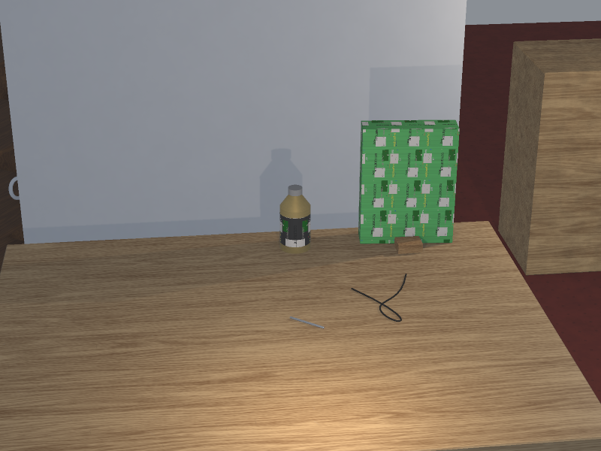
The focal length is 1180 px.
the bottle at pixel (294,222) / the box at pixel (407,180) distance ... 0.25 m.
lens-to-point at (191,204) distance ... 2.90 m.
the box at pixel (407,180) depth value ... 2.45 m.
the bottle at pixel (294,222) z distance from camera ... 2.44 m.
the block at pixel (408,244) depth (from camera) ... 2.46 m.
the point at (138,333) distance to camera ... 2.18 m.
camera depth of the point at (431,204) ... 2.48 m.
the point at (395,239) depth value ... 2.49 m.
